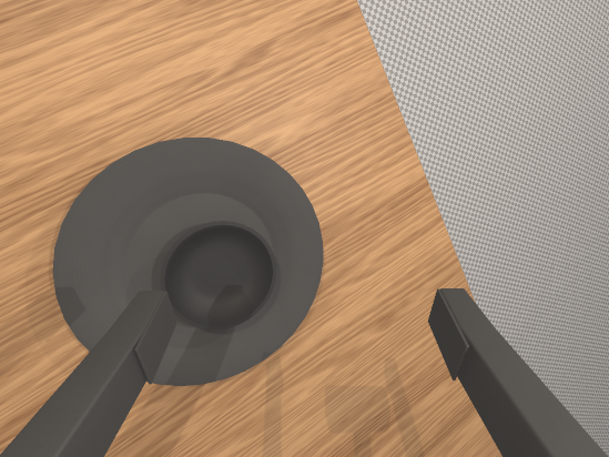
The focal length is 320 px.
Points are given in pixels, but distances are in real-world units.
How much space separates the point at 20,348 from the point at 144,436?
11.7 centimetres

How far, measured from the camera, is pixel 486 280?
1266 millimetres

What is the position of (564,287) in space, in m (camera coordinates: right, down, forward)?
(1.166, 0.257, 1.426)

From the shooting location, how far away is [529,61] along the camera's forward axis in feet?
3.73

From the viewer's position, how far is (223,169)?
24.0cm

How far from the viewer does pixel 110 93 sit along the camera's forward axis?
0.22 m

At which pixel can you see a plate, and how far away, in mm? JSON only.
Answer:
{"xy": [152, 215], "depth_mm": 238}

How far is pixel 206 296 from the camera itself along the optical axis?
258mm

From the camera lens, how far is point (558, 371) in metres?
1.51

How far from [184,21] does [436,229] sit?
0.29 meters

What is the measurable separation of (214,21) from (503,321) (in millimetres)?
1523

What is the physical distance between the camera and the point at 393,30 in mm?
947

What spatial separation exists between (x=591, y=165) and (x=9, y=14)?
6.079ft

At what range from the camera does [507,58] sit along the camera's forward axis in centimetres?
110.3

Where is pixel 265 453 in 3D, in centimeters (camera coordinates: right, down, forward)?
(-3.6, 20.8, 31.3)
